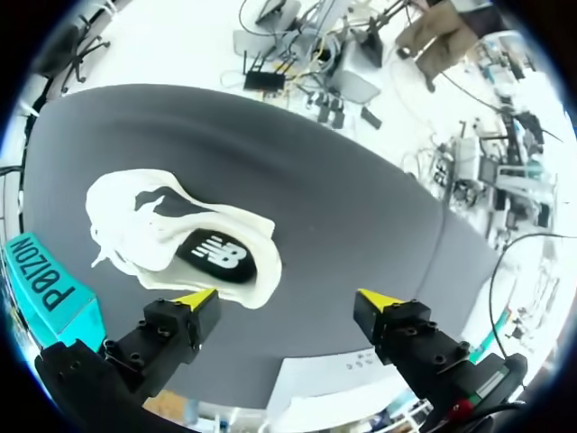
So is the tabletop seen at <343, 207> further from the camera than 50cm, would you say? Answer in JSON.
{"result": false}
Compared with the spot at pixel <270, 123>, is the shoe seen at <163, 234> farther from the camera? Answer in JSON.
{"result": false}
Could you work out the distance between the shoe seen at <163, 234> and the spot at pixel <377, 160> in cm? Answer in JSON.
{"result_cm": 30.1}
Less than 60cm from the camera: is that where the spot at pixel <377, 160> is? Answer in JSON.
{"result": true}
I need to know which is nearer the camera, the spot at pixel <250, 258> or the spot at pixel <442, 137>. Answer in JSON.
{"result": "spot at pixel <250, 258>"}
